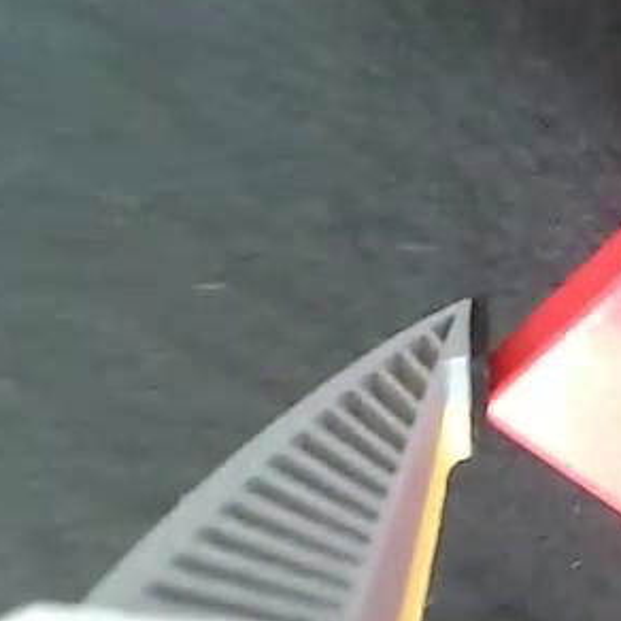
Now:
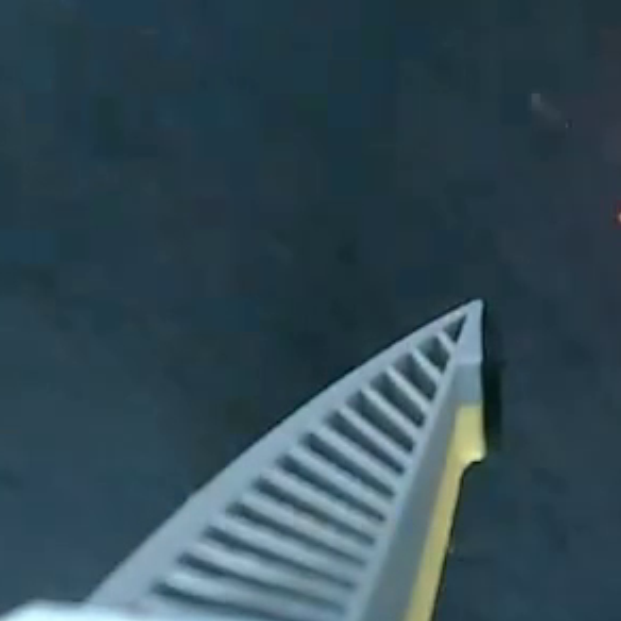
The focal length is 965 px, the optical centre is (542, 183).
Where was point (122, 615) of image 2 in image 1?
on the gripper
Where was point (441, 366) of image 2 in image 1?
on the gripper
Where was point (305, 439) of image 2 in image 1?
on the gripper
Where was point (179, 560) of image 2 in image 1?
on the gripper
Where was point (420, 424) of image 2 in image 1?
on the gripper
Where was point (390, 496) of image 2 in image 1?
on the gripper
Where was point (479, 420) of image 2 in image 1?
on the gripper
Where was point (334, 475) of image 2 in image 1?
on the gripper
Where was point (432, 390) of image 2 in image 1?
on the gripper
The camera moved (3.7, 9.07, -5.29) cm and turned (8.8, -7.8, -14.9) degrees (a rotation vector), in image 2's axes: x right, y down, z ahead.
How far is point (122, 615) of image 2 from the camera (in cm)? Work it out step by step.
In image 1: it moves with the camera, so can't triangulate
Estimated depth ≈ 7.4 cm
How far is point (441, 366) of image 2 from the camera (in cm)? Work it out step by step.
In image 1: it moves with the camera, so can't triangulate
Estimated depth ≈ 11.5 cm
